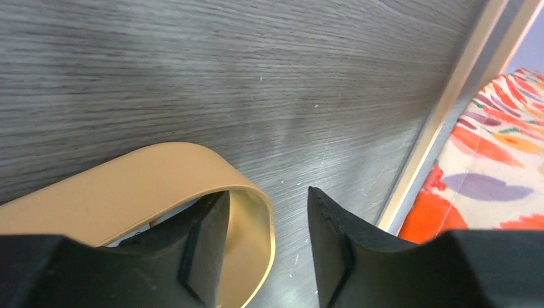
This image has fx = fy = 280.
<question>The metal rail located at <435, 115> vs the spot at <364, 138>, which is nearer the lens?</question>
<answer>The spot at <364, 138>.</answer>
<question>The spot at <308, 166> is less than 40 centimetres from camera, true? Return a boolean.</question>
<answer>True</answer>
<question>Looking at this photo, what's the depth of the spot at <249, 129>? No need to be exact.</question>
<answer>15 centimetres.</answer>
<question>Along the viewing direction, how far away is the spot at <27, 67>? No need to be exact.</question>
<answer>8 centimetres.</answer>
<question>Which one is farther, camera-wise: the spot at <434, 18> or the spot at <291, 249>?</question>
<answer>The spot at <291, 249>.</answer>
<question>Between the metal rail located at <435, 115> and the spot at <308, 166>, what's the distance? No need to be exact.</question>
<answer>22 centimetres.</answer>
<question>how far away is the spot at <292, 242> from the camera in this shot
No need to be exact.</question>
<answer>26 centimetres.</answer>
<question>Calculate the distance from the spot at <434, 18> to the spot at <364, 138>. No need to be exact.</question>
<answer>11 centimetres.</answer>
